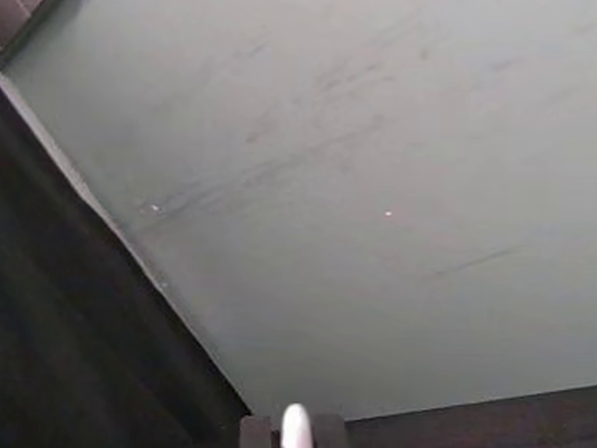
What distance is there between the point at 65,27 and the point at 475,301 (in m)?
0.622

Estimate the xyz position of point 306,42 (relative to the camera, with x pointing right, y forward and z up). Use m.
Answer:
(0.008, 0.696, 0.196)

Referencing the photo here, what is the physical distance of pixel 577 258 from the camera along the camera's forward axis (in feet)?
2.278

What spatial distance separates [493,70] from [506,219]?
163 mm

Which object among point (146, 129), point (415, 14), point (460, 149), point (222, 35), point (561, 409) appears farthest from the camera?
point (146, 129)

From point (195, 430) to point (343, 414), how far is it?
235 millimetres

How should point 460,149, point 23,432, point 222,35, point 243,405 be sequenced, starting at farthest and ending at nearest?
point 243,405
point 23,432
point 222,35
point 460,149

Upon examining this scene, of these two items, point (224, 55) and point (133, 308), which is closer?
point (224, 55)

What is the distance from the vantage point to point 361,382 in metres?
0.924

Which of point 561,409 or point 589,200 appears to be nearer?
point 561,409

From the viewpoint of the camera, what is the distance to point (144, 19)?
0.770m

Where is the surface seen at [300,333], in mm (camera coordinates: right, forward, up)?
(1, 928, -153)

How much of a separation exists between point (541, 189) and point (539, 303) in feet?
0.465

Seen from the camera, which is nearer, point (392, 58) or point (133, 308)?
point (392, 58)

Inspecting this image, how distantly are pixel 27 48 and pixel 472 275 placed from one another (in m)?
0.664

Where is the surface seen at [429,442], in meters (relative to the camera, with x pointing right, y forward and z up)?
(0.082, 0.425, -0.137)

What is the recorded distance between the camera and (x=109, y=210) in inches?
38.56

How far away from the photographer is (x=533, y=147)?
654 mm

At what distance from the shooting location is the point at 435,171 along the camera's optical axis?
2.331ft

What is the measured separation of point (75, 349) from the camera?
96.0cm

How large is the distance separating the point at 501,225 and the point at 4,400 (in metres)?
0.719

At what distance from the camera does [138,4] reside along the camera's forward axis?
0.762m

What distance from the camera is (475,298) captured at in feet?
2.535
